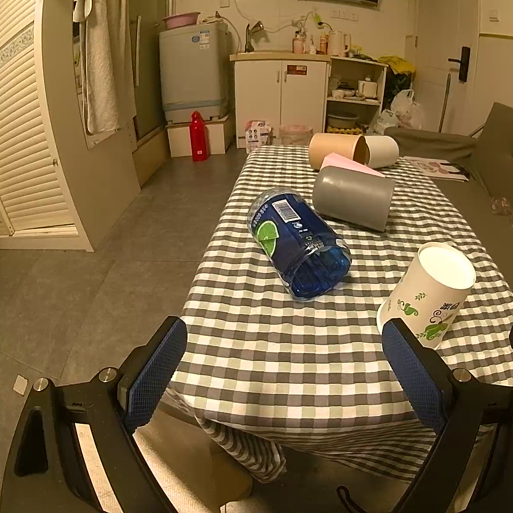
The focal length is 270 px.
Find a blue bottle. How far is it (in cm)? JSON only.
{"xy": [309, 254], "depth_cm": 21.3}
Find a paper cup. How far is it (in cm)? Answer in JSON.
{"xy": [438, 280], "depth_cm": 15.9}
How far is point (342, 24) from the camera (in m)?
1.675
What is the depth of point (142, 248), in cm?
108.3
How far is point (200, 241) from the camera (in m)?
1.133
